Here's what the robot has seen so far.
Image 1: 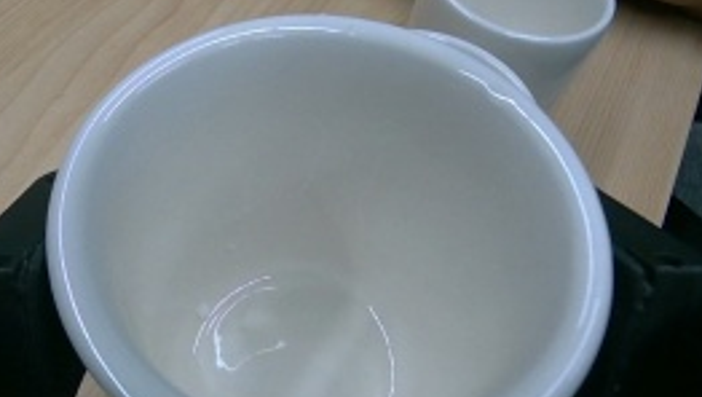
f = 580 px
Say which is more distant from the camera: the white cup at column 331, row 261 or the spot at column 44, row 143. The spot at column 44, row 143.
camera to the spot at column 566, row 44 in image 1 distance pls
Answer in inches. Approx. 7.6 inches.
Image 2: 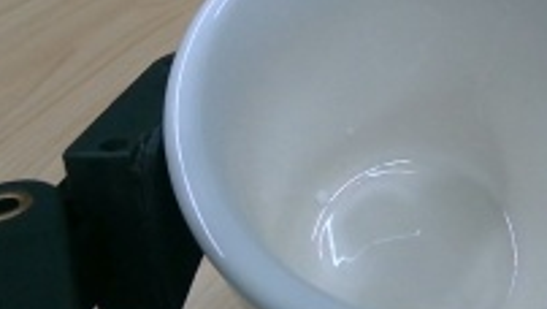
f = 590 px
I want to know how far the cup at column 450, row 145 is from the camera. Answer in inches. Approx. 4.6 inches.
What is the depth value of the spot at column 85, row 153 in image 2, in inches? Approx. 3.1 inches.
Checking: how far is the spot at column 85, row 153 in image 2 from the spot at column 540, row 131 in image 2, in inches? Approx. 2.9 inches.
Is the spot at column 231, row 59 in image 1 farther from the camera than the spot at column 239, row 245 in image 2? Yes.
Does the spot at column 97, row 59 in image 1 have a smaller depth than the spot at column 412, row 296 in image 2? No.
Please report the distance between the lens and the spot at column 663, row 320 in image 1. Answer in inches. Approx. 3.2 inches.
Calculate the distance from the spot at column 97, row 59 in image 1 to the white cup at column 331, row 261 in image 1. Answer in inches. Approx. 7.1 inches.
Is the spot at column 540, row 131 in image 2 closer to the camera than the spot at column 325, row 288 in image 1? Yes.
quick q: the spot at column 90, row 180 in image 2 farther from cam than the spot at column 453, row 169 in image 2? No.
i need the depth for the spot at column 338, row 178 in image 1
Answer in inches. Approx. 4.4 inches.
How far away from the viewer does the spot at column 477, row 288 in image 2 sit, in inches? Approx. 4.2 inches.
